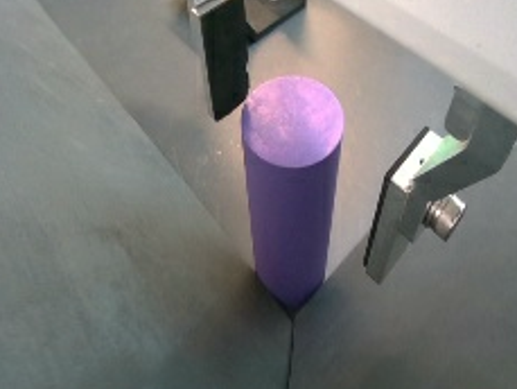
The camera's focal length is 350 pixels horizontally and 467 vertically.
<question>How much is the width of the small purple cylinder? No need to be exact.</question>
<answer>approximately 4 cm</answer>
